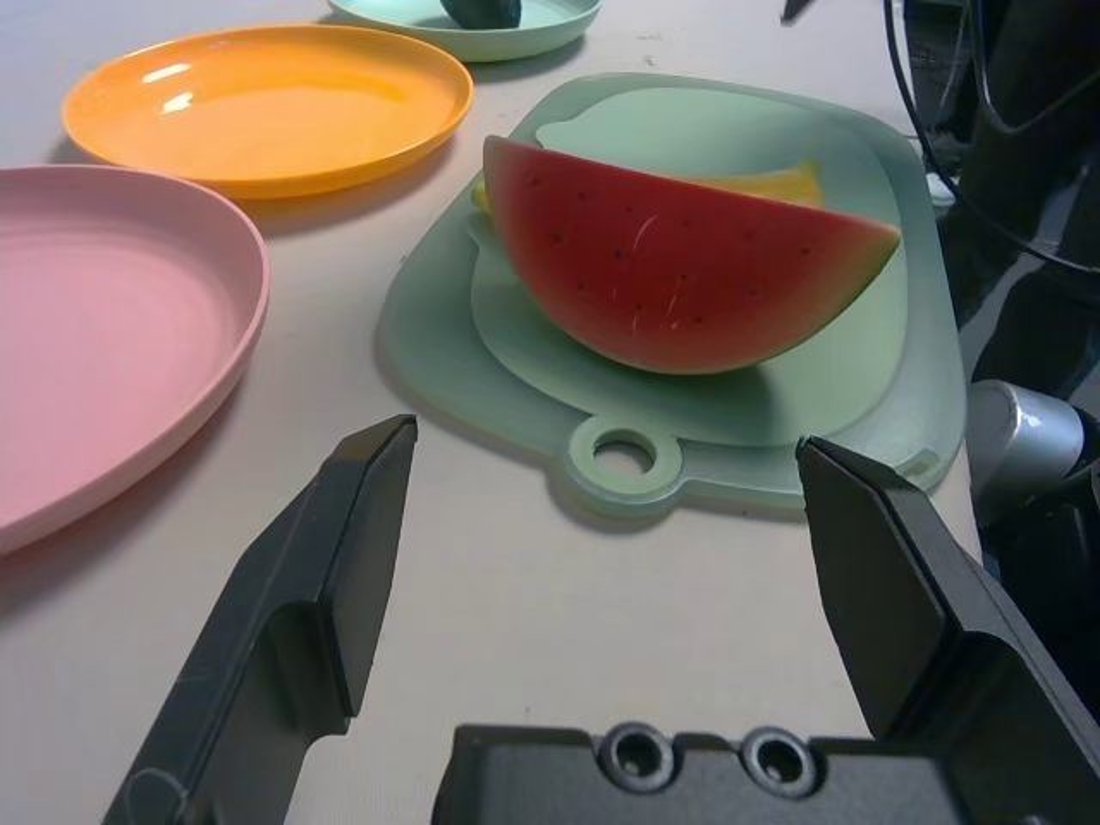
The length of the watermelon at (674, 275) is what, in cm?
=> 11.6 centimetres.
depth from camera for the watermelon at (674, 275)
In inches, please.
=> 8.4 inches.
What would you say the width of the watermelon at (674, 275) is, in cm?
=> 6.1 centimetres.
